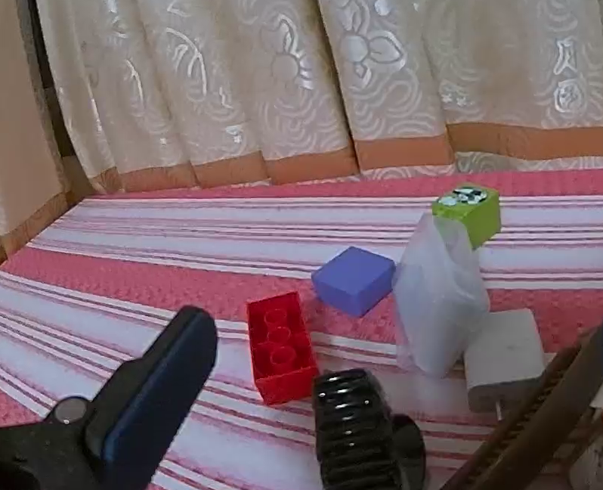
Of the two, the black ribbed wheel at [364, 456] and the spot at pixel [347, 262], the one nearest the camera is the black ribbed wheel at [364, 456].
Of the two, the spot at pixel [361, 51] and the spot at pixel [536, 20], the one nearest the camera is the spot at pixel [536, 20].
Of the two, the spot at pixel [577, 486] and the spot at pixel [152, 127], the one nearest the camera is the spot at pixel [577, 486].
The camera is separated from the spot at pixel [125, 2] by 42.1 cm.
The straight-line distance between the spot at pixel [536, 20] and the black ribbed wheel at [364, 456] is 33.8 cm.
